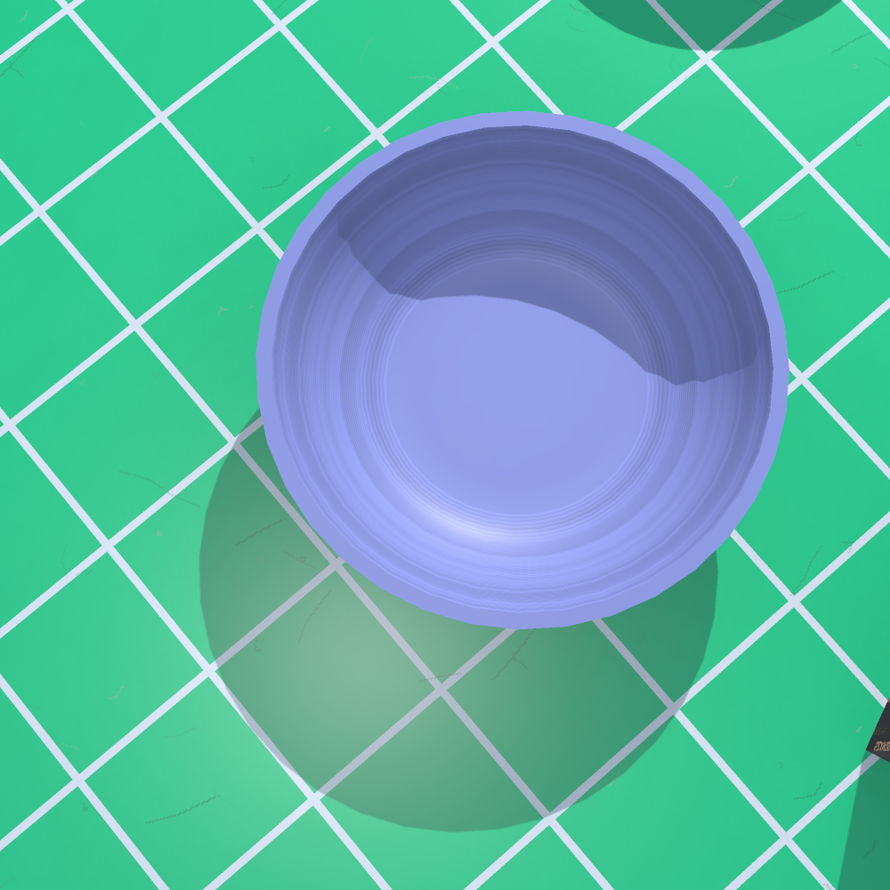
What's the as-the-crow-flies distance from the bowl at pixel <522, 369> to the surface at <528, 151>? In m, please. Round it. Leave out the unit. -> 0.04
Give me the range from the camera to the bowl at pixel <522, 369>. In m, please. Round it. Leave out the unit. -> 0.29
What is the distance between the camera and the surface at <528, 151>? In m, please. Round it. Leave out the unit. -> 0.29
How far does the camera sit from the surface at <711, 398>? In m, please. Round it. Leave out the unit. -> 0.28
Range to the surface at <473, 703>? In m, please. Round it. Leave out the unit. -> 0.28
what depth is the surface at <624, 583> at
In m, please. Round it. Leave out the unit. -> 0.27
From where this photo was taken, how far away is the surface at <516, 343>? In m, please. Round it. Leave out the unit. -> 0.29
